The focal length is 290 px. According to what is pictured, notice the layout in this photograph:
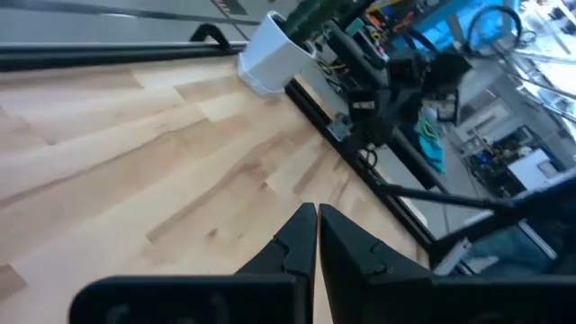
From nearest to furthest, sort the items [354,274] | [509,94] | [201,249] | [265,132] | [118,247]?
1. [354,274]
2. [118,247]
3. [201,249]
4. [265,132]
5. [509,94]

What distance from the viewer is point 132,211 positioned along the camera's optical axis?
30.2cm

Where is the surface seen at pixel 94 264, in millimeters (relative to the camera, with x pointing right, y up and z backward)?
(-173, -88, -255)

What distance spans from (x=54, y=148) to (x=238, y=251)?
0.733 feet

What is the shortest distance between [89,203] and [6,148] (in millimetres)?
82

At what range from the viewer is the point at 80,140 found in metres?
0.306

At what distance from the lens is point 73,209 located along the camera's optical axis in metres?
0.267

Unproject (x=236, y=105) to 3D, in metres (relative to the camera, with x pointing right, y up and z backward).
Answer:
(-0.099, 0.108, -0.535)

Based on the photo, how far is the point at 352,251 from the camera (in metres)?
0.068

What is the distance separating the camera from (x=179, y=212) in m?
0.338

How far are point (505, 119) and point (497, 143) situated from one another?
32.1 cm

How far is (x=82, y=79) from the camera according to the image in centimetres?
34.8

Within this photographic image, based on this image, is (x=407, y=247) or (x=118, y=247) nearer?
(x=118, y=247)

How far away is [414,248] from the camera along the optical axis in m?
0.703

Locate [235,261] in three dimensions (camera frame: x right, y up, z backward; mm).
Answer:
(-67, -117, -353)

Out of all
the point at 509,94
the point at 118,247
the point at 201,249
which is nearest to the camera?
the point at 118,247

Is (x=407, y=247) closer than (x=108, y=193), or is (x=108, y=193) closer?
(x=108, y=193)

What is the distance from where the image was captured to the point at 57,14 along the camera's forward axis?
1.445 meters

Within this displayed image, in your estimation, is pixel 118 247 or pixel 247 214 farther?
pixel 247 214

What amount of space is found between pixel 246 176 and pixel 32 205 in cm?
25.2

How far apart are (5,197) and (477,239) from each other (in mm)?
876

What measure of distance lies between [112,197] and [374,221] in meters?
0.512

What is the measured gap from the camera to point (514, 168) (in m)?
3.684
